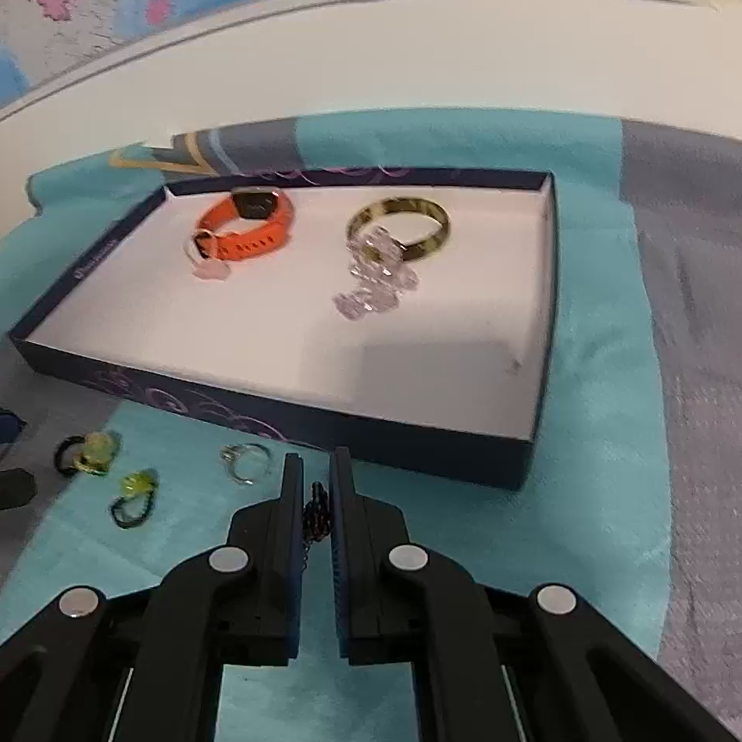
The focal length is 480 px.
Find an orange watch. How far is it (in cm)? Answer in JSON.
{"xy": [255, 205], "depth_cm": 32.6}
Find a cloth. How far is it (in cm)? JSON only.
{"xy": [710, 490], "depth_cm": 12.4}
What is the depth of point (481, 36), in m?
0.268
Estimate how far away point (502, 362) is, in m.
0.195
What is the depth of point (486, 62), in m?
0.281
